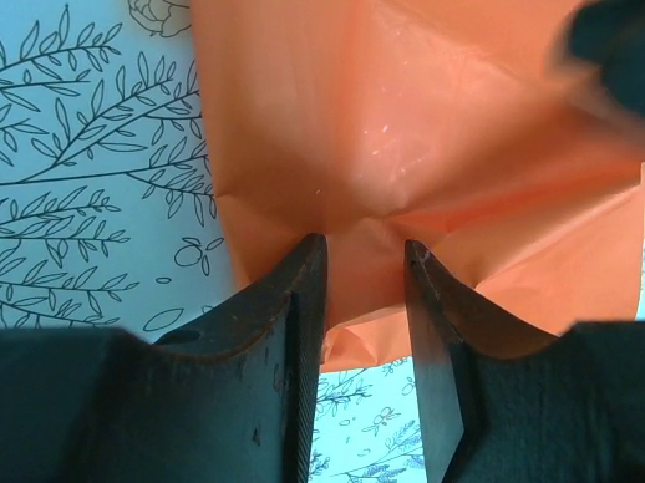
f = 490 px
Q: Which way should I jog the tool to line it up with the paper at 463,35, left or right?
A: right
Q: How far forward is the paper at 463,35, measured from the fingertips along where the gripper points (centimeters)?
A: 5.1
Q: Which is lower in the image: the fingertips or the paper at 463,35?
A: the fingertips
